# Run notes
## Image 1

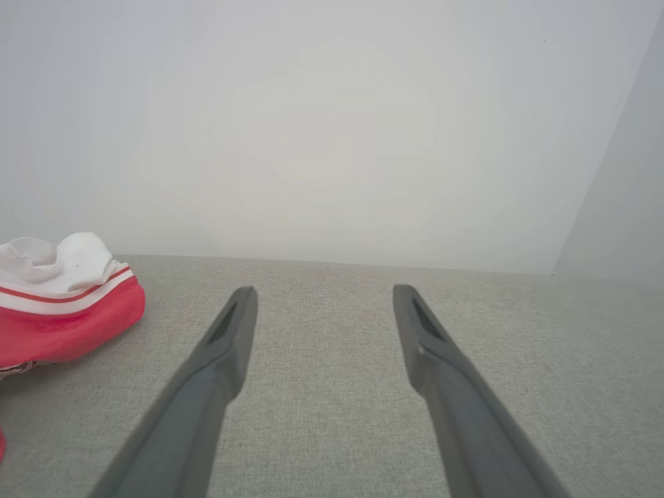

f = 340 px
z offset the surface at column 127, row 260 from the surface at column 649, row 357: 113 mm.
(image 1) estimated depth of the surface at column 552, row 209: 732 mm.
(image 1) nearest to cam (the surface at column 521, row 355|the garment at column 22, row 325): The garment at column 22, row 325.
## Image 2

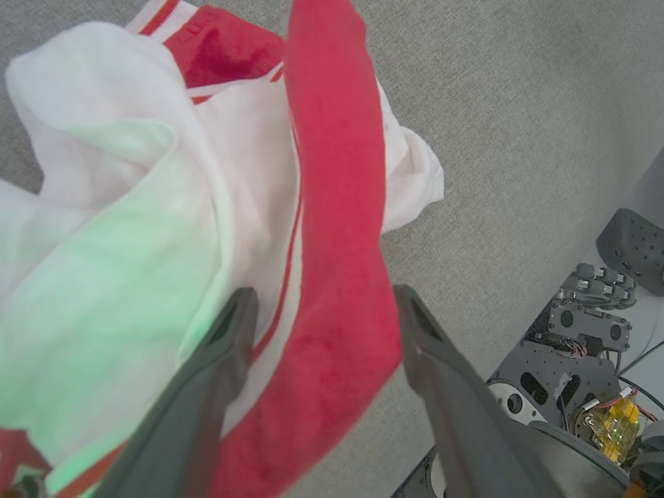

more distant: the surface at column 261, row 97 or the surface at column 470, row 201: The surface at column 470, row 201.
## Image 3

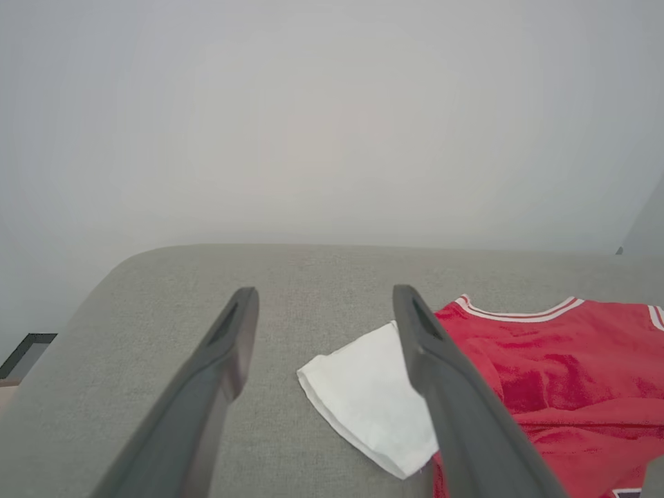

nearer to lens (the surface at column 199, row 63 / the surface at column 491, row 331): The surface at column 491, row 331.
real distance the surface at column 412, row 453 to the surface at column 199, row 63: 527 mm.
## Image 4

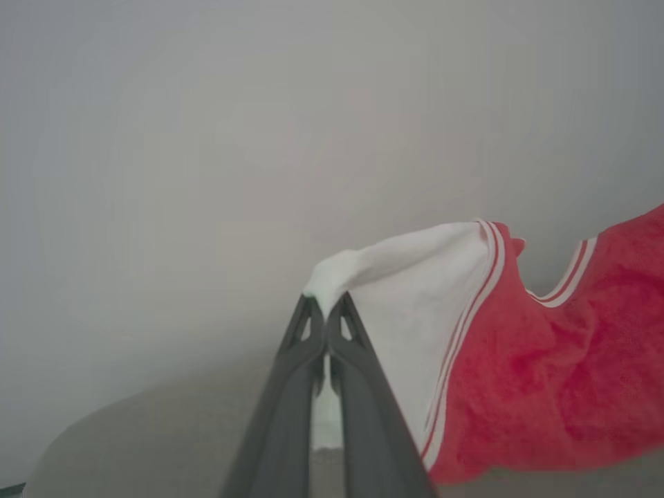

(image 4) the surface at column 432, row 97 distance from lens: 314 mm.
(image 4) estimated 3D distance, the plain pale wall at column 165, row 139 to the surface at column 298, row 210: 138 mm.
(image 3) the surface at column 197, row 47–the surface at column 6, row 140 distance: 332 mm.
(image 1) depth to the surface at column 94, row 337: 269 mm.
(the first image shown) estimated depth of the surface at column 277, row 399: 255 mm.
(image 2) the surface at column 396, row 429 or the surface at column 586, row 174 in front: The surface at column 396, row 429.
